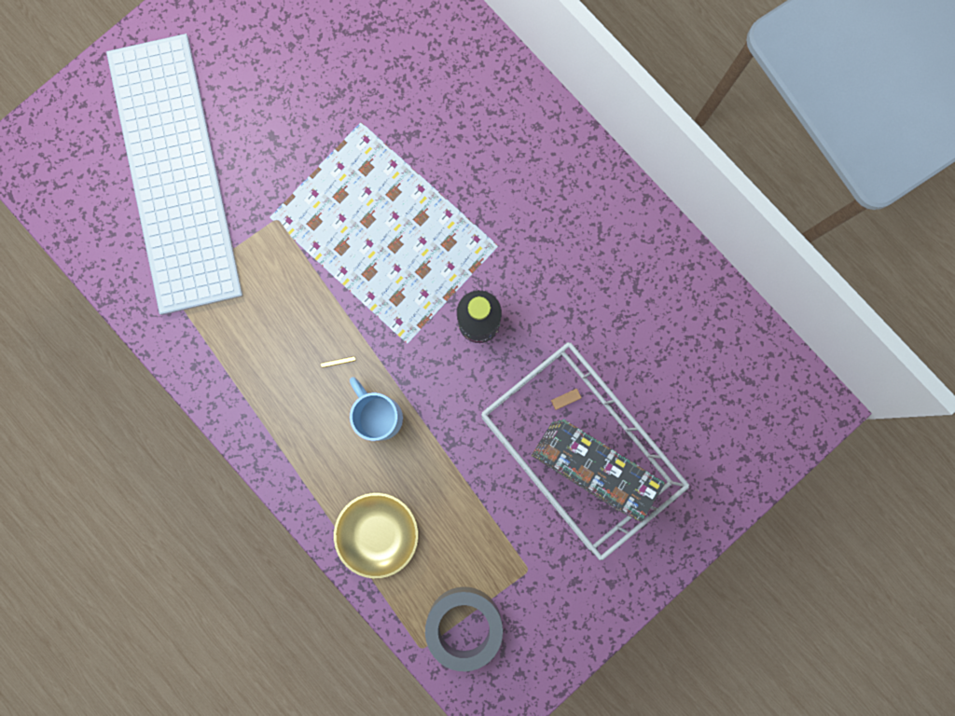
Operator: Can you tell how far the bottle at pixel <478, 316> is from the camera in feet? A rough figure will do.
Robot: Roughly 4ft from the viewpoint.
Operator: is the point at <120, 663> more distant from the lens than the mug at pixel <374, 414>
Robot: Yes.
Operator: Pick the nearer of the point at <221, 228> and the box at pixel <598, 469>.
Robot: The box at pixel <598, 469> is nearer the lens.
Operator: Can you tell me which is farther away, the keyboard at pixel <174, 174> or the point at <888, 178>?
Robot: The point at <888, 178> is further away.
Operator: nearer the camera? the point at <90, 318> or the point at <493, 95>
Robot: The point at <493, 95> is nearer the lens.
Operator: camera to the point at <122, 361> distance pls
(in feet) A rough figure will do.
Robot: Roughly 7ft from the viewpoint.
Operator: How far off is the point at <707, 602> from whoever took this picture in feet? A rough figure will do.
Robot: Close to 7ft.
